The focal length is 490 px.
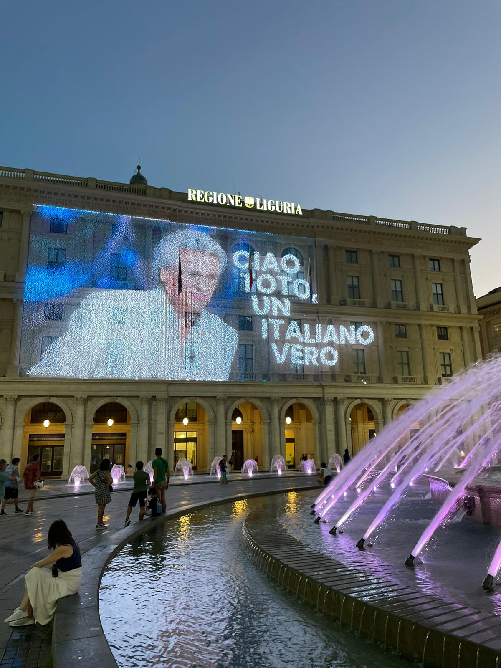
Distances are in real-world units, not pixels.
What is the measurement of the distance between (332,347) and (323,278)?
6147 millimetres

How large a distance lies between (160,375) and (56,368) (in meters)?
7.15

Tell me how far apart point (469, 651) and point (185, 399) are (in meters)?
33.3

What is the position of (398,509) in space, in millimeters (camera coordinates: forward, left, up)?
(13672, -4136, -4918)

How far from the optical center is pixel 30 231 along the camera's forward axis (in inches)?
1401

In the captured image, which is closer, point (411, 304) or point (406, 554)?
point (406, 554)

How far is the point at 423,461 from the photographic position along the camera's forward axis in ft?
38.1

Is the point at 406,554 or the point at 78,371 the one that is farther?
the point at 78,371

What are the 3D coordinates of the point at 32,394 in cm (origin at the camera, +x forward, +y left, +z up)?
(3328, 1481, -410)

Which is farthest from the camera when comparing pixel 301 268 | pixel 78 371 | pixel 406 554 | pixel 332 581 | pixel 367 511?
pixel 301 268

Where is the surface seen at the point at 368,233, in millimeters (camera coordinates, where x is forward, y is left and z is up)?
(44594, -10713, 9191)

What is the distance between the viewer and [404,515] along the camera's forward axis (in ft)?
41.4

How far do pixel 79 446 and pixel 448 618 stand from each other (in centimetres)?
3252

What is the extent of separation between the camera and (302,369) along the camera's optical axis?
132 ft

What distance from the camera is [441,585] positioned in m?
6.46

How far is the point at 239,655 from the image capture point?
199 inches

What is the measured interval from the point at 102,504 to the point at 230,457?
2489 centimetres

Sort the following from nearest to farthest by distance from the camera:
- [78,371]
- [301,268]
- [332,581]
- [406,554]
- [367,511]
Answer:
[332,581] < [406,554] < [367,511] < [78,371] < [301,268]

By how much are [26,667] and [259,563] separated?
170 inches

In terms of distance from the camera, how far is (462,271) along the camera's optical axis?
156ft

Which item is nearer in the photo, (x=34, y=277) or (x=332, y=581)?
(x=332, y=581)

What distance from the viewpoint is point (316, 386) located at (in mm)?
40000

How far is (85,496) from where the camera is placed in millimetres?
21641
